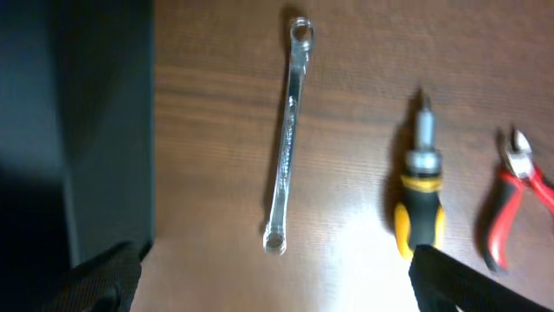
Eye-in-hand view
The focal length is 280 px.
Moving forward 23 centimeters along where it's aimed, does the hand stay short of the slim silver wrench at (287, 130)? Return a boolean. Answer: False
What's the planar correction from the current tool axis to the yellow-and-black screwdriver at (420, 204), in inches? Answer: Right 3.8 inches; down 1.4 inches
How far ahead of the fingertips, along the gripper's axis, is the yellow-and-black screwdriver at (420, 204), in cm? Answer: 8.4 centimeters
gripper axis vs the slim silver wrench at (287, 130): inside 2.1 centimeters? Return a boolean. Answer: True
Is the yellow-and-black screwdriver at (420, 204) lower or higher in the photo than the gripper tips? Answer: Higher
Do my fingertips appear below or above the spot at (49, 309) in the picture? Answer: Above
